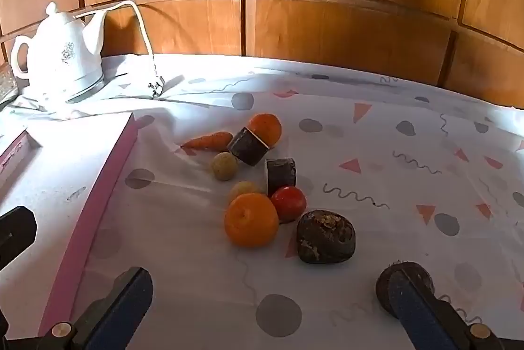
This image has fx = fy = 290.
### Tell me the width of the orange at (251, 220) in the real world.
around 40 mm

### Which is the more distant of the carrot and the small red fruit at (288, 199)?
the carrot

